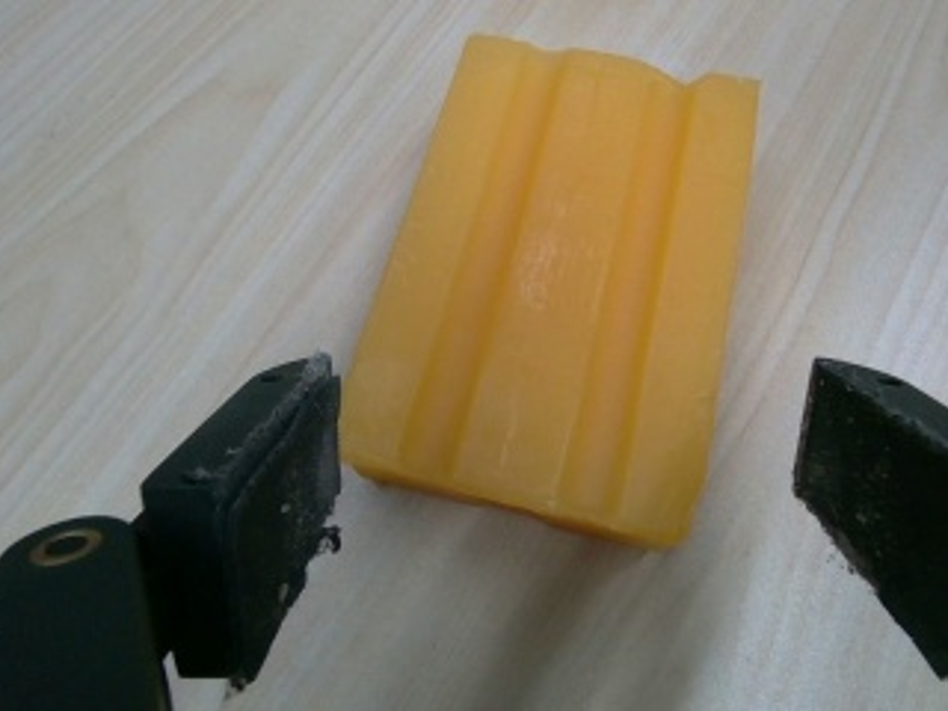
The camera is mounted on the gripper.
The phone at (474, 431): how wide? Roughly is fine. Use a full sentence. I can't see the phone here.
width of the block at (558, 279)? Roughly is fine. Use a full sentence. The span of the block at (558, 279) from edge to edge is 69 mm.
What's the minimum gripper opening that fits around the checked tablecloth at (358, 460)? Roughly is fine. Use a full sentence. The camera can't see the checked tablecloth from here.
